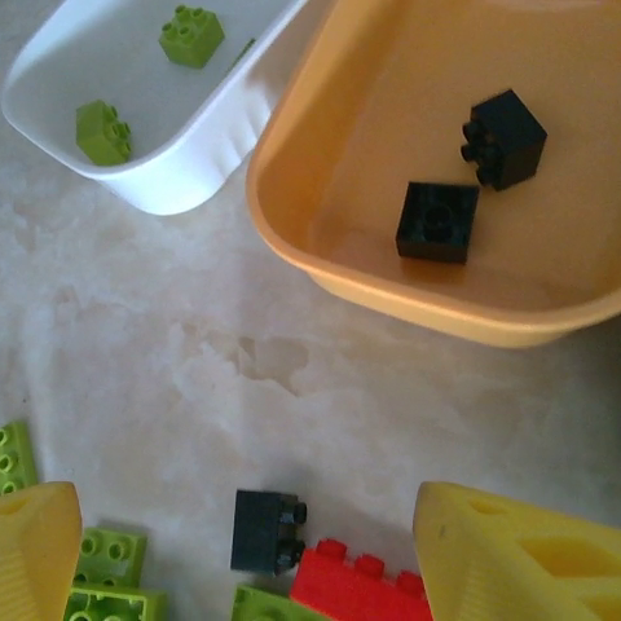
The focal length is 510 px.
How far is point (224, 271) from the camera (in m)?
0.293
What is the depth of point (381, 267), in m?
0.257
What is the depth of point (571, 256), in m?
0.228
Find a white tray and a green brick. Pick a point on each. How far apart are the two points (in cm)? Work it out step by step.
White tray: pixel (197, 119), depth: about 25.0 cm
Green brick: pixel (190, 38), depth: about 33.7 cm
Difference in the image plane: about 9.0 cm
Depth difference = 33.7 - 25.0 = 8.7 cm
Total distance = sqrt(difference in the image plane^2 + depth difference^2) = sqrt(9.0^2 + 8.7^2) = 12.5 cm
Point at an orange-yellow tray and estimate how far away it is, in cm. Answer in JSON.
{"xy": [392, 74], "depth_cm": 29.5}
